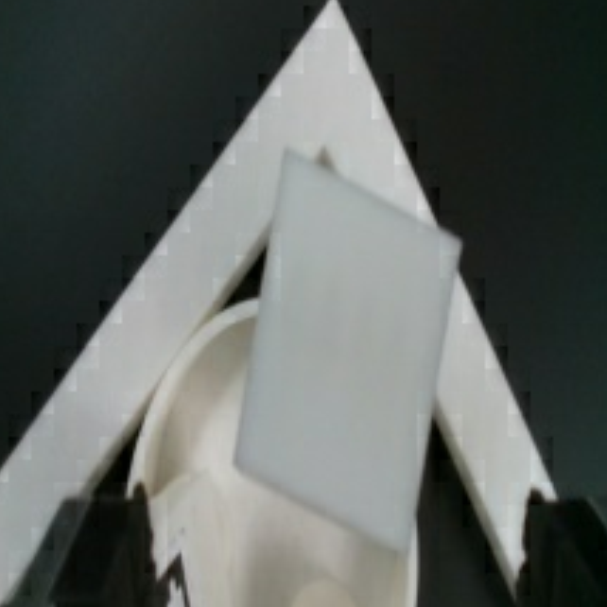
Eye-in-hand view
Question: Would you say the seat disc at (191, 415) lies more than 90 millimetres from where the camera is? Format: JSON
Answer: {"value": true}

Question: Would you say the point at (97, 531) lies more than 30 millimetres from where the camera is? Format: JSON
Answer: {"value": true}

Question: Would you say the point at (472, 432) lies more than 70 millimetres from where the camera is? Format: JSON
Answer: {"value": true}

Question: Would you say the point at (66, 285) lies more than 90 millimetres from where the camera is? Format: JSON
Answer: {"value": true}

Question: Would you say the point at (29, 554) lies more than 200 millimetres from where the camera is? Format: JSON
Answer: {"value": false}

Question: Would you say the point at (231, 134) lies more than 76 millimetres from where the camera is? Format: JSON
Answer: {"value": true}

